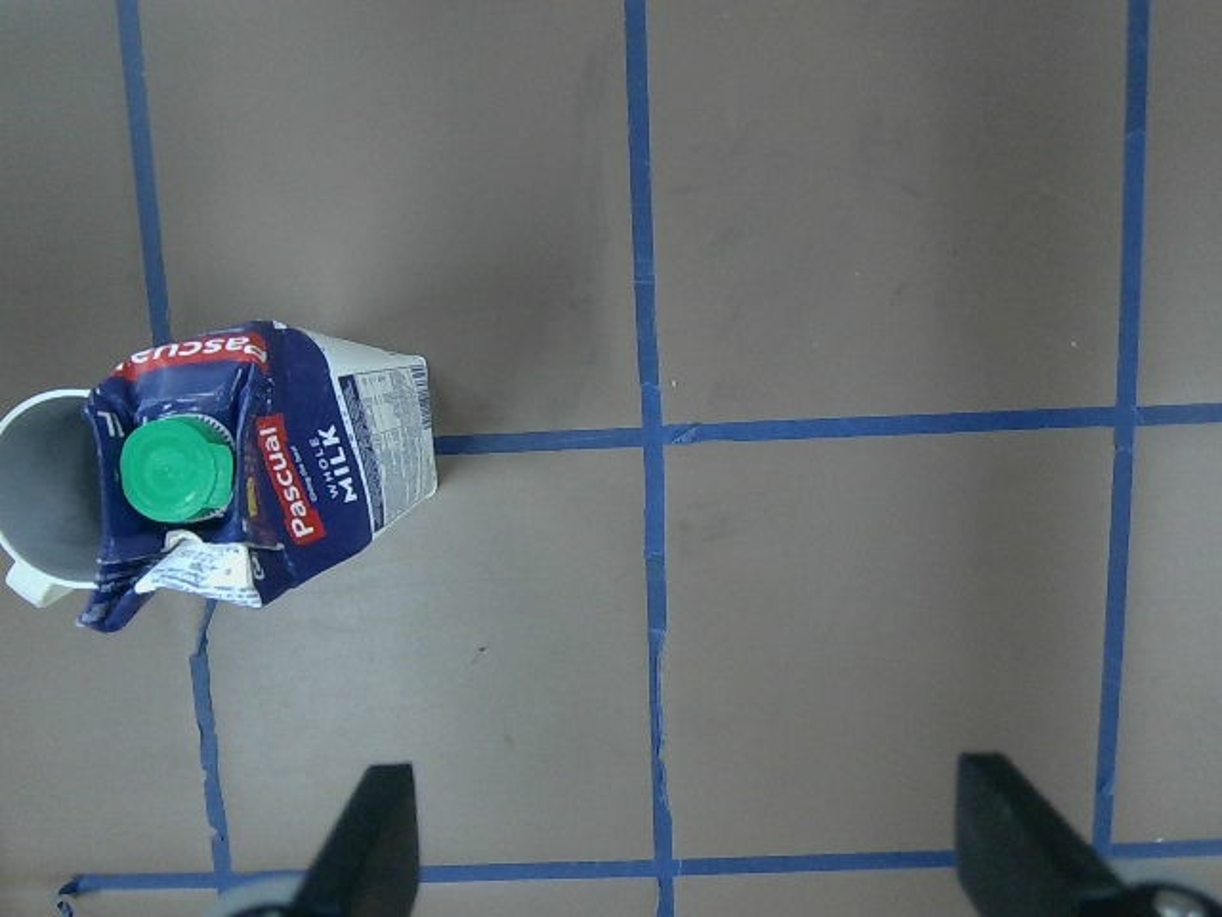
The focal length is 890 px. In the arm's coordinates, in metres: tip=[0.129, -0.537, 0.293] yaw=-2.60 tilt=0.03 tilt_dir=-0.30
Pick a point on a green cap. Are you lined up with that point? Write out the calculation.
Green cap: at (176, 463)
Where the gripper would land: (650, 517)
Offset right in the image ~ -0.141 m
Offset up in the image ~ 0.051 m
Image right, in the arm's axes = (cos(yaw), sin(yaw)) = (cos(-2.60), sin(-2.60)) = (-0.857, -0.516)
Image up, in the arm's axes = (-sin(yaw), cos(yaw)) = (0.516, -0.857)
Move = offset right * image right + offset up * image up = -0.141 * (-0.857, -0.516) + 0.051 * (0.516, -0.857) = (0.147, 0.029) m
New position = tip + move = (0.129, -0.537) + (0.147, 0.029) = (0.276, -0.508) m
Length of the move = sqrt(0.147**2 + 0.029**2) = 0.150 m
Lined up (within 0.02 m)? 0.150 >= 0.02, so no
